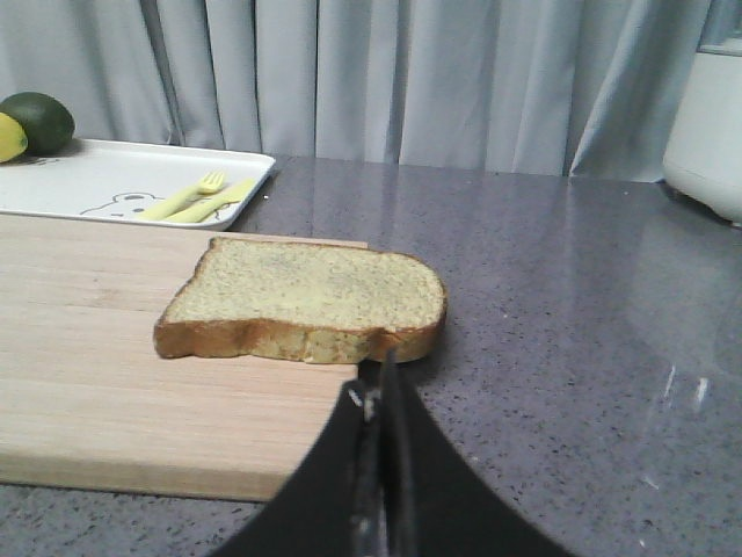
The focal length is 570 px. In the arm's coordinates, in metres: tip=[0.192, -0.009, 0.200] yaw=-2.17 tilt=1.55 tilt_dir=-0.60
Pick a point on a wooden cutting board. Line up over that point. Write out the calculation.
Wooden cutting board: pixel (81, 349)
Where the gripper would land: below the image
Gap right in the image ~ -0.137 m
Gap up in the image ~ 0.140 m
Image right, in the arm's axes = (cos(yaw), sin(yaw)) = (cos(-2.17), sin(-2.17)) = (-0.564, -0.826)
Image up, in the arm's axes = (-sin(yaw), cos(yaw)) = (0.826, -0.564)
Move = gap right * image right + gap up * image up = -0.137 * (-0.564, -0.826) + 0.140 * (0.826, -0.564) = (0.193, 0.034) m
Target = tip + move = (0.192, -0.009) + (0.193, 0.034) = (0.385, 0.025) m
Distance to move = sqrt(0.193**2 + 0.034**2) = 0.196 m
Lined up already (within 0.02 m)? 0.196 >= 0.02, so no
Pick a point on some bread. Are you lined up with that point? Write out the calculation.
Bread: pixel (307, 296)
Where the gripper would land: below the image
Gap right in the image ~ -0.034 m
Gap up in the image ~ 0.176 m
Image right, in the arm's axes = (cos(yaw), sin(yaw)) = (cos(-2.17), sin(-2.17)) = (-0.564, -0.826)
Image up, in the arm's axes = (-sin(yaw), cos(yaw)) = (0.826, -0.564)
Move = gap right * image right + gap up * image up = -0.034 * (-0.564, -0.826) + 0.176 * (0.826, -0.564) = (0.165, -0.071) m
Target = tip + move = (0.192, -0.009) + (0.165, -0.071) = (0.357, -0.080) m
Distance to move = sqrt(0.165**2 + (-0.071)**2) = 0.180 m
Lined up (within 0.02 m)? 0.180 >= 0.02, so no
